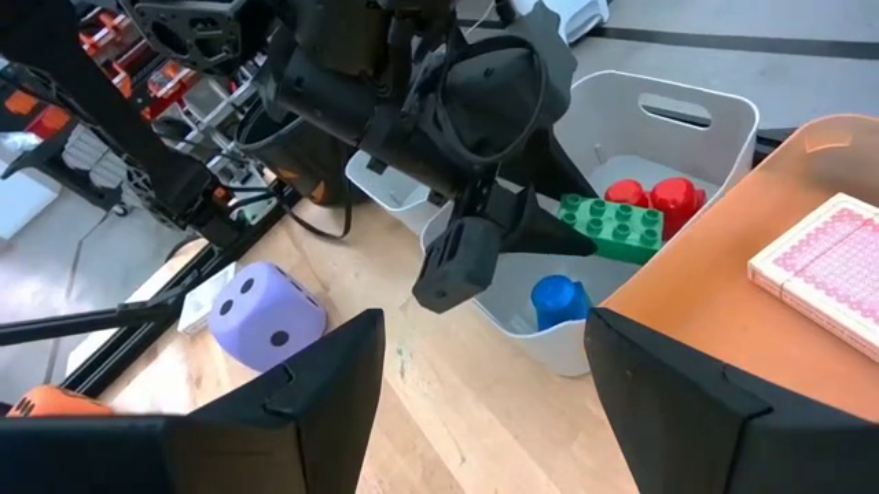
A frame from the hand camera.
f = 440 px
Forward distance along the gripper's axis, fingertips to the green brick? Reply in plain English.

Looking down the gripper's axis, the fingertips are behind the green brick by 163 millimeters.

Tell me whether the green brick is left or right of the end effector. Reply in plain English.

Relative to my fingers, the green brick is on my right.

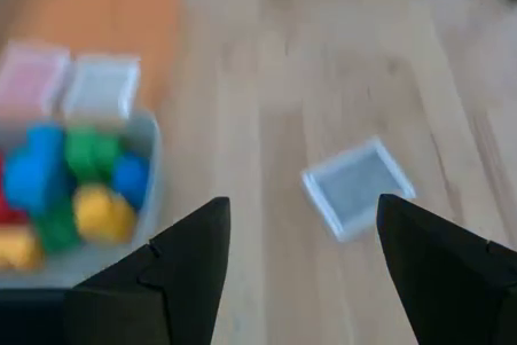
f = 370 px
Forward distance along the gripper's axis, fingertips to the yellow brick at column 106, row 218? Reply in plain English.

Looking down the gripper's axis, the fingertips are behind the yellow brick at column 106, row 218 by 151 millimeters.

Tell me whether the yellow brick at column 106, row 218 is left or right of the end effector. Reply in plain English.

Relative to my fingers, the yellow brick at column 106, row 218 is on my left.

